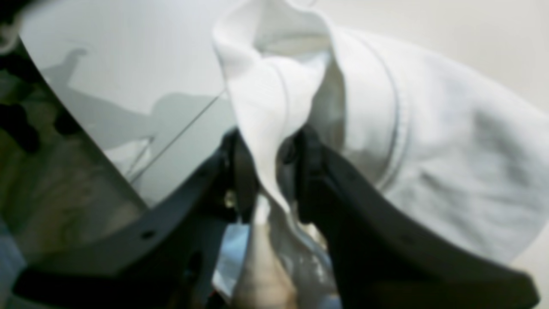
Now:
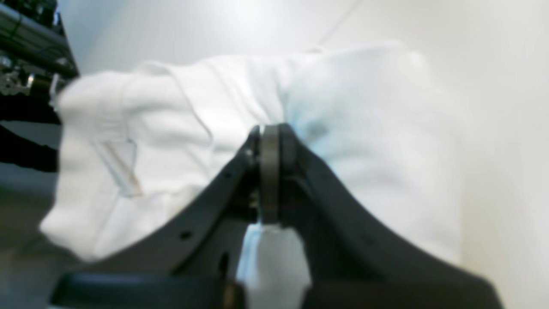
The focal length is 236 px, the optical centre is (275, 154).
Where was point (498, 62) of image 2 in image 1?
[434, 50]
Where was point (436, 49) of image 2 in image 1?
[400, 33]
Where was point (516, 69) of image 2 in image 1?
[443, 56]
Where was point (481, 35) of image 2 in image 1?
[427, 28]
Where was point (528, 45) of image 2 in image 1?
[451, 41]
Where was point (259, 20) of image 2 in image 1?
out of view
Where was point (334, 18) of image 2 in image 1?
out of view
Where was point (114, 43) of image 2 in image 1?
out of view
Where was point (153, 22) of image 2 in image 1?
out of view
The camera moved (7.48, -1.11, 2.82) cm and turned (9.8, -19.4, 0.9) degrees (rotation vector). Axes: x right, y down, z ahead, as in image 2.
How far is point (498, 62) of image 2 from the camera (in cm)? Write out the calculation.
Match in image 1: (434, 50)
Lens distortion: small
Without the rotation = (434, 50) rotated by (-9.8, 19.4, -0.9) degrees = (569, 64)
Disparity in x = 569 - 498 = 71 px
Pixels from centre = 569 - 275 = 294 px
Depth = (focal length * move right - pixels from centre * move ahead) / disparity = (236 * 7.48 - 294 * 2.82) / 71 = (1765.28 - 829.08) / 71 = 936.2 / 71 = 13.2 cm
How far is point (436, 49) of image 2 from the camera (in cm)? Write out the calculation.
Match in image 1: (400, 33)
Lens distortion: small
Without the rotation = (400, 33) rotated by (-9.8, 19.4, -0.9) degrees = (510, 52)
Disparity in x = 510 - 436 = 74 px
Pixels from centre = 510 - 275 = 235 px
Depth = (focal length * move right - pixels from centre * move ahead) / disparity = (236 * 7.48 - 235 * 2.82) / 74 = (1765.28 - 662.7) / 74 = 1102.58 / 74 = 14.9 cm
